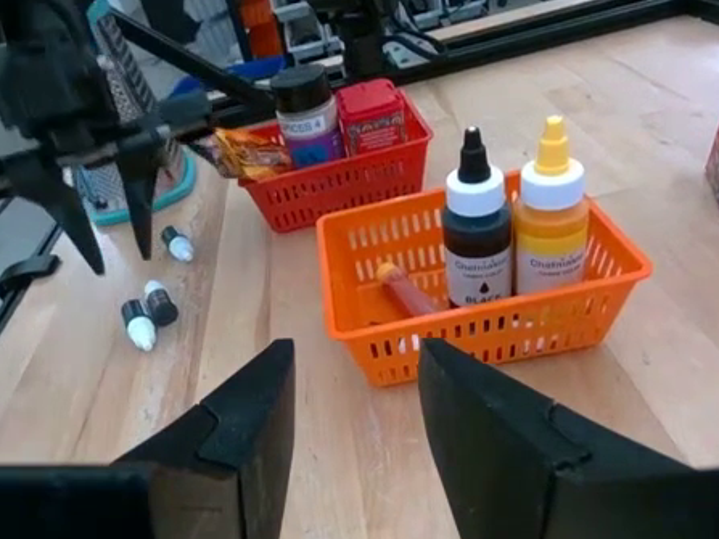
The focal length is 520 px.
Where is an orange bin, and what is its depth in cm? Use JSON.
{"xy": [354, 181], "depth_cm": 40.9}
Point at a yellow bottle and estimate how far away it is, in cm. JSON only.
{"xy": [550, 209], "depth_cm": 24.2}
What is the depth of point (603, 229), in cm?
26.8
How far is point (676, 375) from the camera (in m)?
0.254
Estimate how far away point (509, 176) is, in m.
0.310
